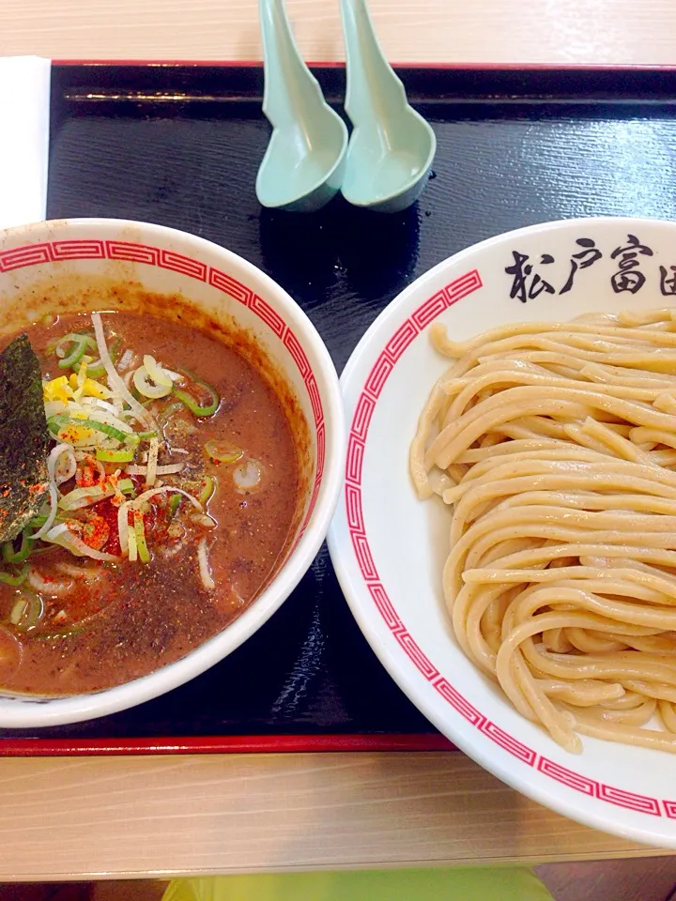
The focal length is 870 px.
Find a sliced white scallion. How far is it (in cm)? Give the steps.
Location: (116, 376)
Edges: (91, 314), (154, 430)
Apparent size = √((154 − 91)² + (430 − 314)²) = 132 px
True size ≈ 4.7 cm
Depth = focal length × true size / apparent size = 870 × 4.7 / 132 = 31.0 cm
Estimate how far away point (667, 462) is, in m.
0.318
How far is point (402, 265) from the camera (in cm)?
38.8
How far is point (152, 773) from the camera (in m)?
0.296
